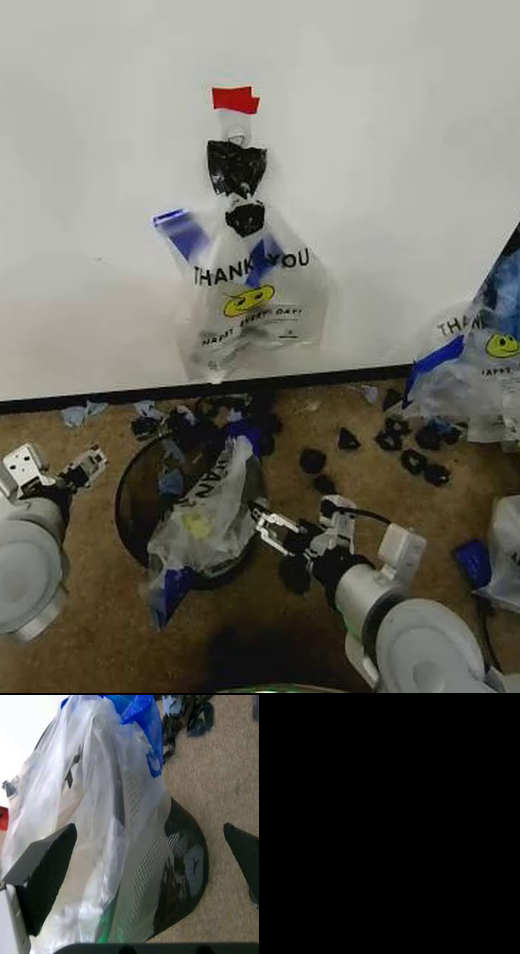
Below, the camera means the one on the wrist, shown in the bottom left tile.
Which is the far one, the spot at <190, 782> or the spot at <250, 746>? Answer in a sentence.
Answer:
For the spot at <190, 782> versus the spot at <250, 746>, the deeper object is the spot at <190, 782>.
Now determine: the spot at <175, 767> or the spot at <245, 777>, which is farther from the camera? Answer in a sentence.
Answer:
Of the pair the spot at <175, 767> and the spot at <245, 777>, the one farther out is the spot at <175, 767>.
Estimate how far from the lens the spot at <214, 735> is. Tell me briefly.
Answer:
The camera is separated from the spot at <214, 735> by 34.9cm.
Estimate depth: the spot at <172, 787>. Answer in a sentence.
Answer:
The photo places the spot at <172, 787> at a depth of 39.9cm.
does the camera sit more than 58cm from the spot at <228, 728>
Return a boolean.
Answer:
False
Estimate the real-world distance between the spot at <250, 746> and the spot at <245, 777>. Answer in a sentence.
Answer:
The actual distance between the spot at <250, 746> and the spot at <245, 777> is close to 4.3cm.
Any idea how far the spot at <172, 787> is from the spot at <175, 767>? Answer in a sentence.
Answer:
In the real scene, the spot at <172, 787> and the spot at <175, 767> are separated by 3.5cm, point to point.
